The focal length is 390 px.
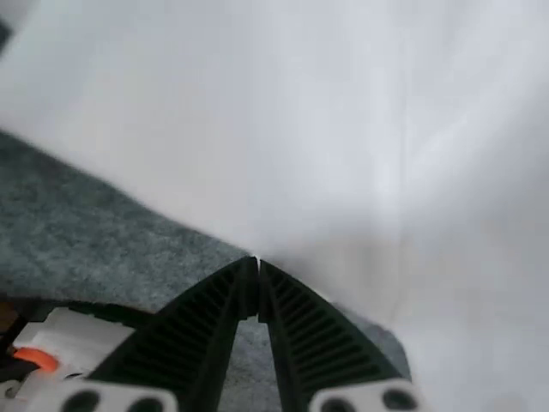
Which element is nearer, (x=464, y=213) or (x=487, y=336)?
(x=464, y=213)

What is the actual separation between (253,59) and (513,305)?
0.387ft

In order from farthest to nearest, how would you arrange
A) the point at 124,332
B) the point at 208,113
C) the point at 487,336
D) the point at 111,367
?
the point at 124,332
the point at 487,336
the point at 208,113
the point at 111,367

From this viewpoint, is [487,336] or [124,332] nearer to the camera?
[487,336]

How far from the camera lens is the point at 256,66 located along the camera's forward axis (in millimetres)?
92

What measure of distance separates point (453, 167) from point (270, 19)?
5.9 centimetres

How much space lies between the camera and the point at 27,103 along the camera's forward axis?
0.339ft

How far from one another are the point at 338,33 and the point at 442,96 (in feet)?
0.092

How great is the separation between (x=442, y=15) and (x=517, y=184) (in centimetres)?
5.0

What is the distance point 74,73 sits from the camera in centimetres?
9.7

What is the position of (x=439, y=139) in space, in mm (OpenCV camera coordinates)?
(39, -17, 96)

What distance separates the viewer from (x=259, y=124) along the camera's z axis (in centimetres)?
10.3

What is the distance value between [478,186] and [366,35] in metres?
0.051

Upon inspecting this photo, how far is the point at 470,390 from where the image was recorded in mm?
178

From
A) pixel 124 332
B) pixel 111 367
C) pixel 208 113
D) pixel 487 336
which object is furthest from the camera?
pixel 124 332

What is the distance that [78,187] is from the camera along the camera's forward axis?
0.125m

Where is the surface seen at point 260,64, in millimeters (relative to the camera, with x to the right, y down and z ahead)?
(-5, -33, 91)

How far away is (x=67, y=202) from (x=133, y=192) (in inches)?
0.96

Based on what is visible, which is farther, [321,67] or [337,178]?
[337,178]

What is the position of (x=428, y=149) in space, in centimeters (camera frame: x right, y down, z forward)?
(3.8, -1.4, 9.9)

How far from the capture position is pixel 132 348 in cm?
8.8

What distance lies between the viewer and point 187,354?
0.088m

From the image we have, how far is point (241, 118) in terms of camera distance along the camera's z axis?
10.2cm
